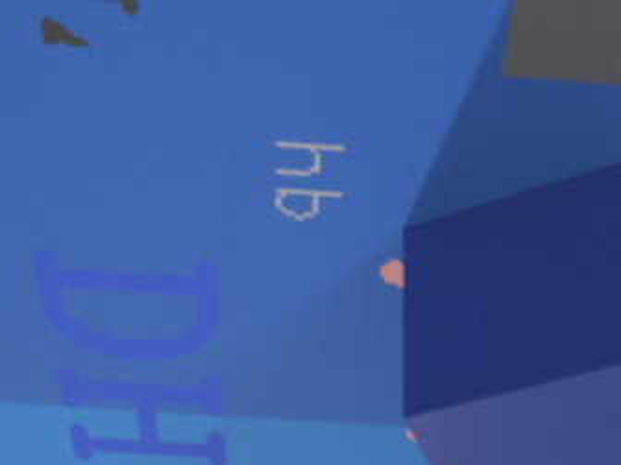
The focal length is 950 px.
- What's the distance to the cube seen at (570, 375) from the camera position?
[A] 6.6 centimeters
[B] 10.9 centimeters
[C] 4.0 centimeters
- [B] 10.9 centimeters
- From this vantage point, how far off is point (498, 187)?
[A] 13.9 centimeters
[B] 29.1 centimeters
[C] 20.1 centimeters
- [A] 13.9 centimeters
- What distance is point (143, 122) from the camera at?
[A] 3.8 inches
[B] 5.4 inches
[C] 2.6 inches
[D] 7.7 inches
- [B] 5.4 inches
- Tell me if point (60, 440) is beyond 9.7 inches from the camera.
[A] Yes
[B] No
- [B] No
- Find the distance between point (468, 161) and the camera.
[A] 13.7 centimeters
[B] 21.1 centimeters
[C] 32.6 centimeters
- [A] 13.7 centimeters
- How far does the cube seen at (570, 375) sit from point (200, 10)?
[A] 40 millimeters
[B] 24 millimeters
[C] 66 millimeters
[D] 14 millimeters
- [C] 66 millimeters
